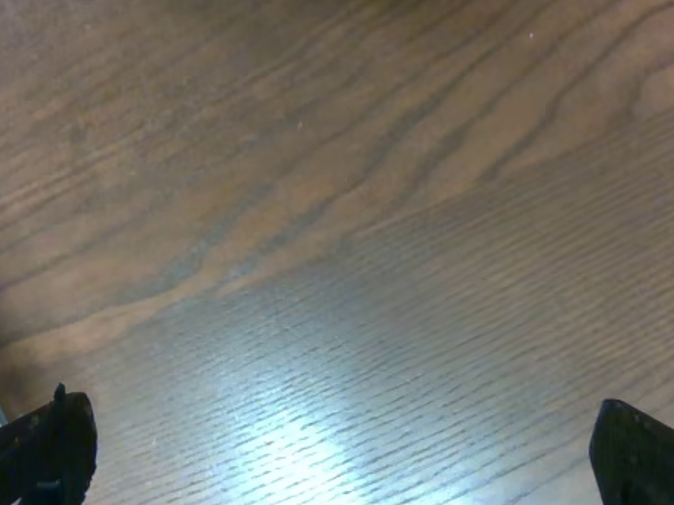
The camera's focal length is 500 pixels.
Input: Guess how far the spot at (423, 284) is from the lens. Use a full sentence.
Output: The depth of the spot at (423, 284) is 25 cm.
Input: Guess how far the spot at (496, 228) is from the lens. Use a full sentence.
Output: The depth of the spot at (496, 228) is 25 cm.
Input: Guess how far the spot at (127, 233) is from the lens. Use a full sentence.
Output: The depth of the spot at (127, 233) is 25 cm.
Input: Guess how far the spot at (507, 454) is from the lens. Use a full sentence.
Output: The depth of the spot at (507, 454) is 26 cm.
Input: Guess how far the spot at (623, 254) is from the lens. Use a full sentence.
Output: The depth of the spot at (623, 254) is 25 cm.
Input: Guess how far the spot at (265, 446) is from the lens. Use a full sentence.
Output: The depth of the spot at (265, 446) is 26 cm.
